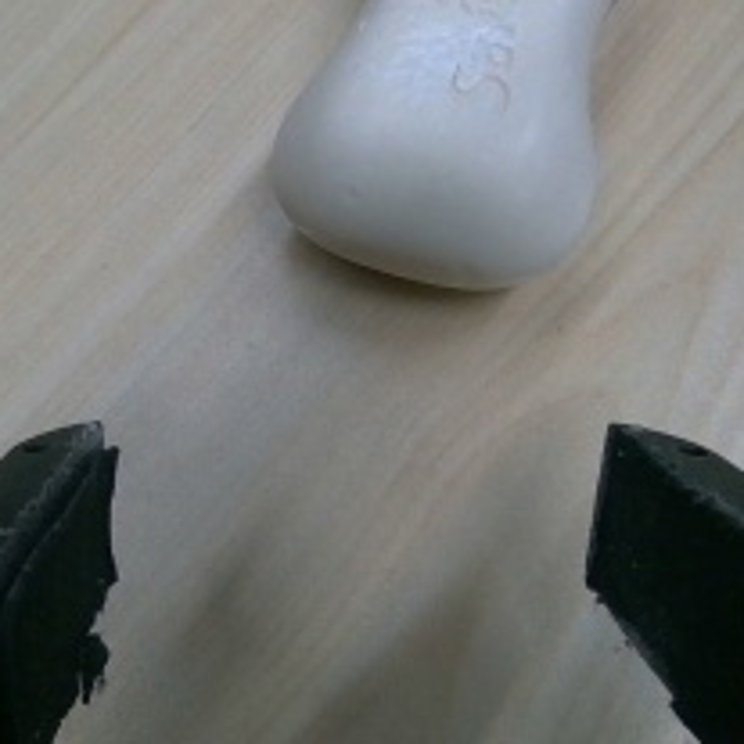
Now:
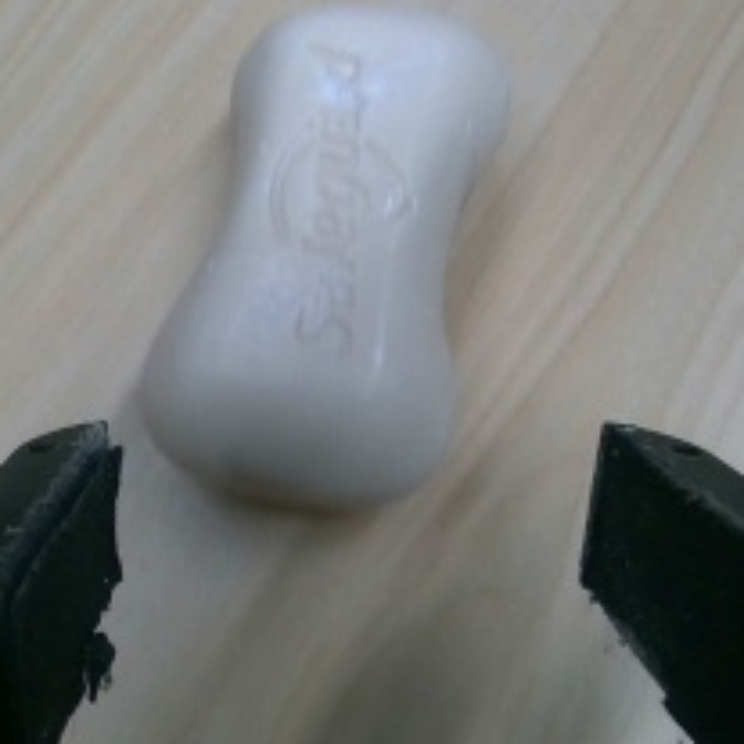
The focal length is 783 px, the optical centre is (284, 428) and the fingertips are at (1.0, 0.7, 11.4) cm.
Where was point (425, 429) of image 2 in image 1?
[567, 207]
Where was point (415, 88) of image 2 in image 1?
out of view
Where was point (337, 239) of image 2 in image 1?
[496, 4]
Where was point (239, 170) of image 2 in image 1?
out of view
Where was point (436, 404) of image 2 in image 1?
[581, 181]
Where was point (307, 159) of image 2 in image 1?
out of view
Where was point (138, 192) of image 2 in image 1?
out of view
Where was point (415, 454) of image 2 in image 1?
[553, 232]
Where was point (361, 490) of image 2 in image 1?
[492, 267]
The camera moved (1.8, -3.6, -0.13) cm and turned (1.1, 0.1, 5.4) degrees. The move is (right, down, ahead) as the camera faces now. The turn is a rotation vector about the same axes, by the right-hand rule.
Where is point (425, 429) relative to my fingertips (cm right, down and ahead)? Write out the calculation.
In image 1: (567, 207)
Lens distortion: small
Without the rotation = (567, 207) rotated by (-1.1, -0.1, -5.4) degrees = (543, 198)
Parallax in y = 198 − 429 = -231 px
Pixels from centre = 198 − 428 = -230 px
Depth = (focal length × move down − pixels from centre × move ahead) ÷ parallax = (783 × (-3.6) − (-230) × (-0.13)) ÷ (-231) = (-2818.8 − 29.9) ÷ (-231) = -2848.7 ÷ (-231) = 12.3 cm
Right of the camera = (x − centre x) × depth ÷ focal length = (425 − 284) × 12.3 ÷ 783 = 2.2 cm
Down from the camera = (y − centre y) × depth ÷ focal length = (429 − 428) × 12.3 ÷ 783 = 0.0 cm
From the fingertips = (right, down, depth) − fingertips = (2.2, 0.0, 12.3) − (1.0, 0.7, 11.4) = (1.2, -0.7, 0.9) cm
Between the fingers? maybe
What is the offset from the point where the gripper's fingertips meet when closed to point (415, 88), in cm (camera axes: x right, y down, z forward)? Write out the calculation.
In image 1: out of view, so can't triangulate
Estimated depth ≈ 13.2 cm
Right of the camera = (x − centre x) × depth ÷ focal length = (415 − 284) × 13.2 ÷ 783 = 2.2 cm
Down from the camera = (y − centre y) × depth ÷ focal length = (88 − 428) × 13.2 ÷ 783 = -5.7 cm
From the fingertips = (right, down, depth) − fingertips = (2.2, -5.7, 13.2) − (1.0, 0.7, 11.4) = (1.2, -6.4, 1.8) cm
Between the fingers? no
